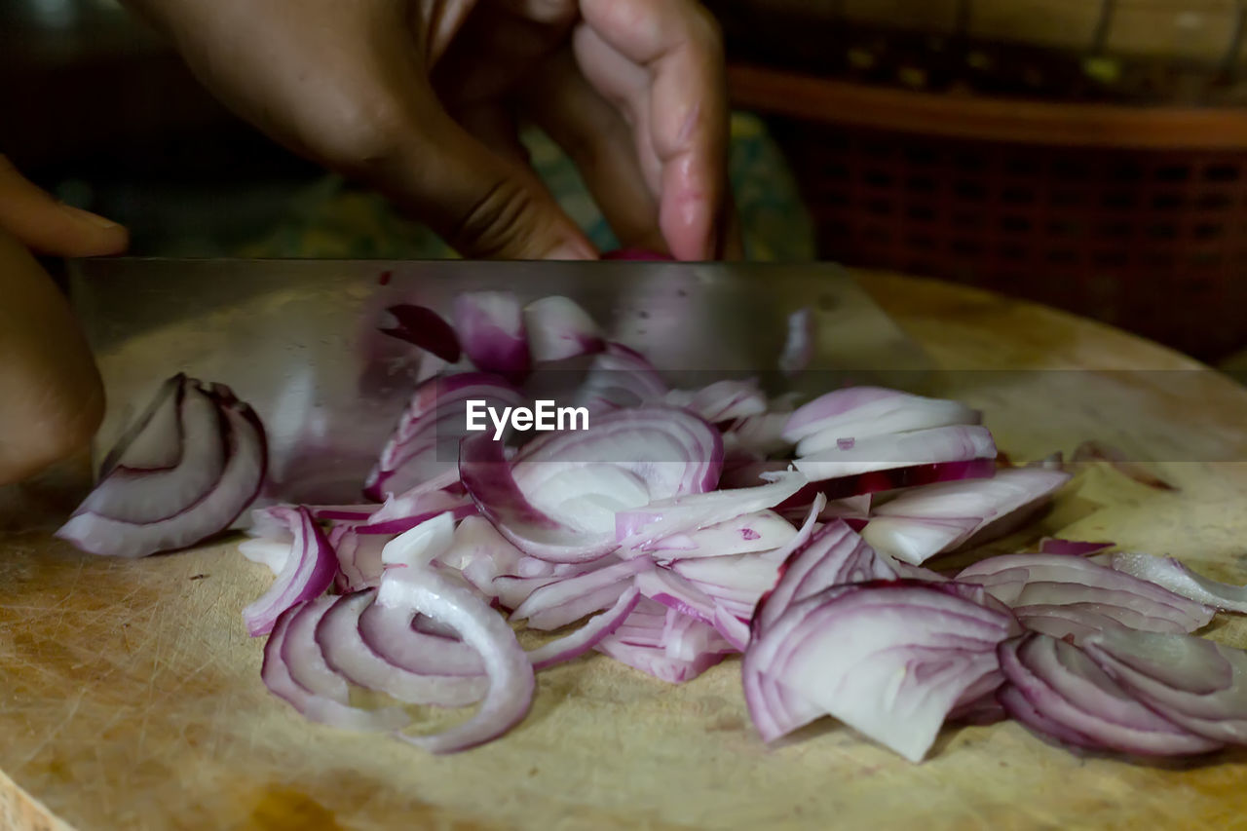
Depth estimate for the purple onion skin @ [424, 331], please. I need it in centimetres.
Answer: Around 32.7 centimetres.
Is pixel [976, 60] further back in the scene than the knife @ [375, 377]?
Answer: Yes.
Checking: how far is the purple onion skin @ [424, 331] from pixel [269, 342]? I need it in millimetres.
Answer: Around 33 millimetres.
